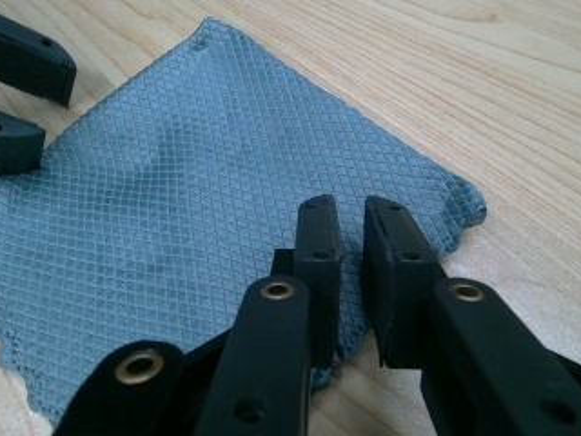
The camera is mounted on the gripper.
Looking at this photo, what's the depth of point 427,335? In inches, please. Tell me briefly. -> In camera coordinates, point 427,335 has a depth of 2.7 inches.
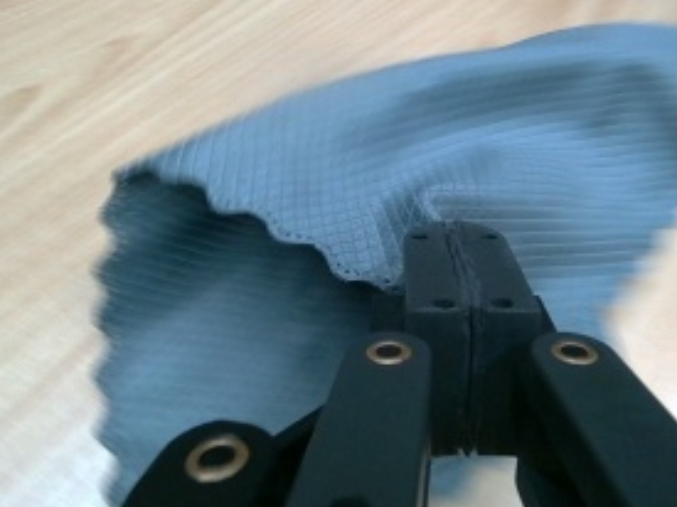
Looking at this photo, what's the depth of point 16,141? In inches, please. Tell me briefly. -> In camera coordinates, point 16,141 has a depth of 7.2 inches.
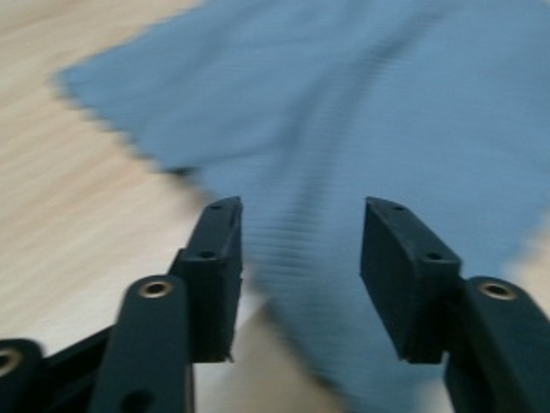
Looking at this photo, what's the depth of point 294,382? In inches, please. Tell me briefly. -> In camera coordinates, point 294,382 has a depth of 4.3 inches.
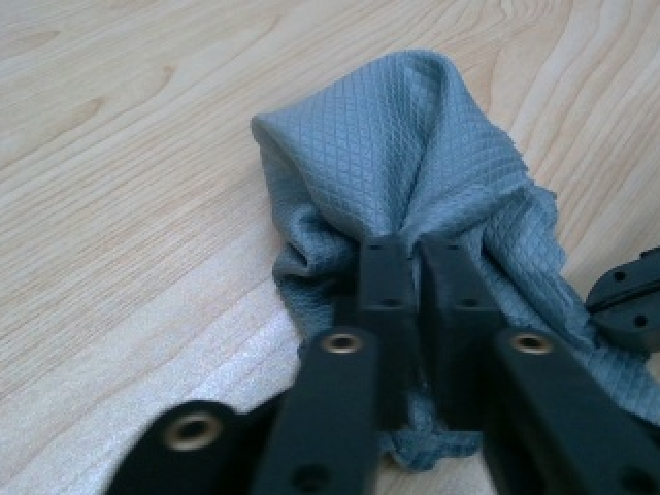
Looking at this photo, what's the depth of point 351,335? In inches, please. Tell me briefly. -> In camera coordinates, point 351,335 has a depth of 2.8 inches.
